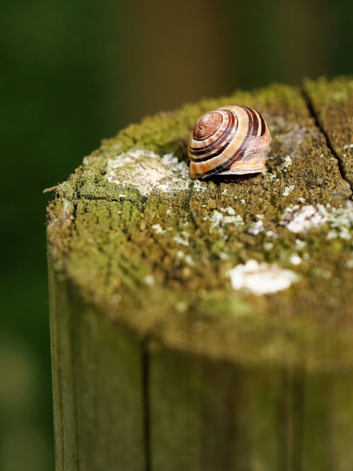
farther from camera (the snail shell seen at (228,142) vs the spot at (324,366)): the snail shell seen at (228,142)
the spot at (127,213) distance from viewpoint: 16.5 cm
